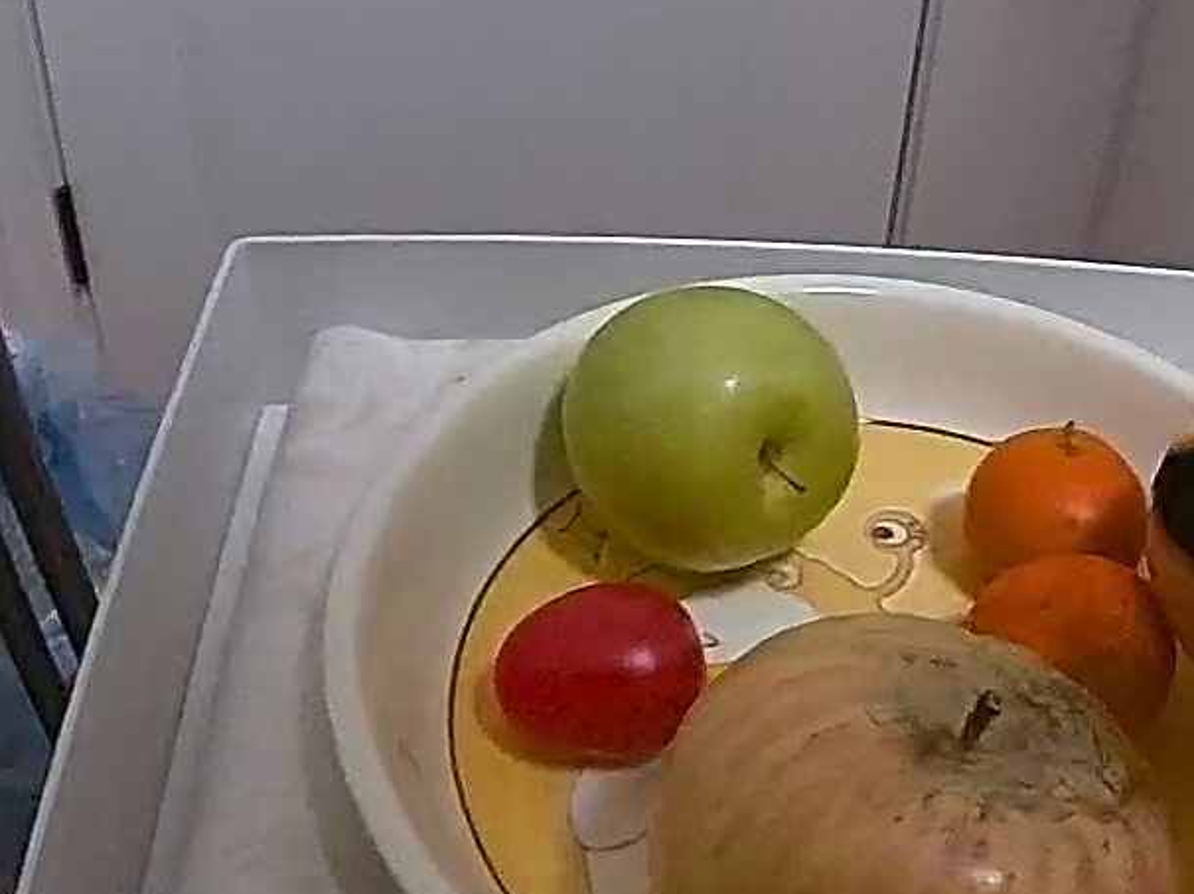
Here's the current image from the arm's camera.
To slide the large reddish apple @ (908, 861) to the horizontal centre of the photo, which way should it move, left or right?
left
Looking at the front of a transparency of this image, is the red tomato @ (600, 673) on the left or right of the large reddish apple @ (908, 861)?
left
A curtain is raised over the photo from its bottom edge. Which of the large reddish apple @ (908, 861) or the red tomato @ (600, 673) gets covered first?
the large reddish apple
